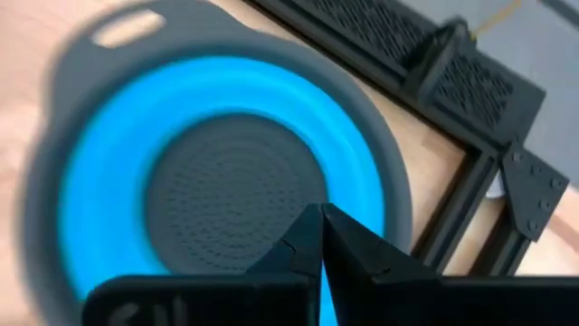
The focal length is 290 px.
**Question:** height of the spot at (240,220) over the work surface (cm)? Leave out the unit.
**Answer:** 0

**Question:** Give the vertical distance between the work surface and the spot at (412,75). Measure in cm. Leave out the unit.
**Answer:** 2

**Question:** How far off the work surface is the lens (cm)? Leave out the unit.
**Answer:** 23

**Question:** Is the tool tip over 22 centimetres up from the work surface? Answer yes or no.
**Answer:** No

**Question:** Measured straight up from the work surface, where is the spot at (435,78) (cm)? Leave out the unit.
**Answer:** 3

